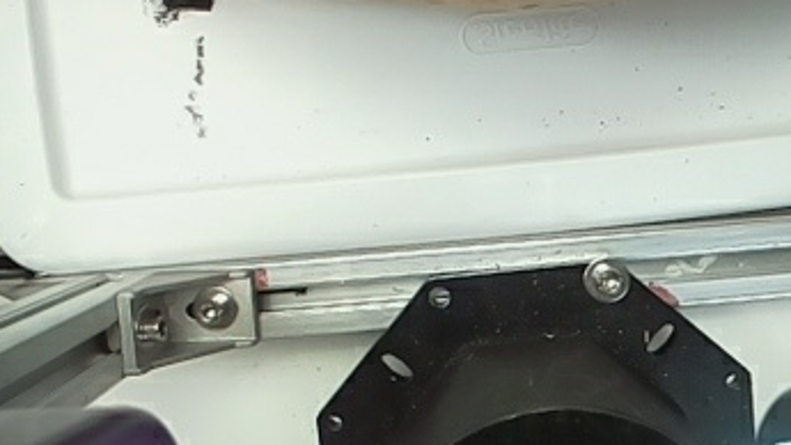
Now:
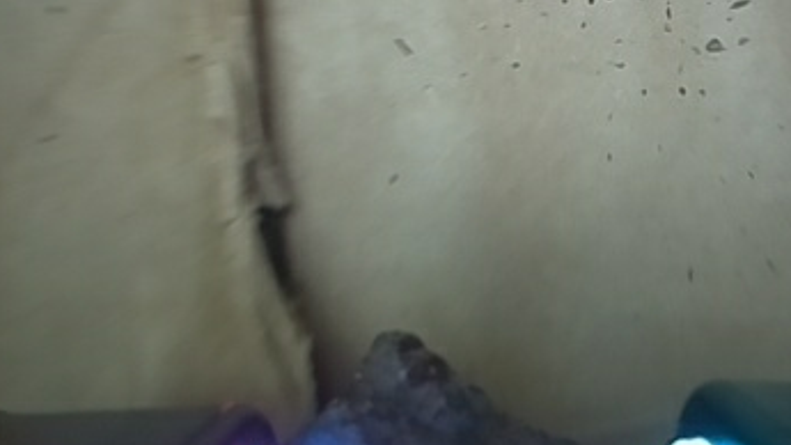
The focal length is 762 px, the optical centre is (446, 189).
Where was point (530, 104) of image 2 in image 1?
out of view
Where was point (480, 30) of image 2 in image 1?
out of view
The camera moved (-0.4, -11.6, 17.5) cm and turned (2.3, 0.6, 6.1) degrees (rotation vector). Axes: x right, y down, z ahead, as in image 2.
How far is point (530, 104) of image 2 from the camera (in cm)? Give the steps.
Match in image 1: out of view, so can't triangulate
Estimated depth: about 11.1 cm
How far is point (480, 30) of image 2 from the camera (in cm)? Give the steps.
Match in image 1: out of view, so can't triangulate
Estimated depth: about 11.1 cm
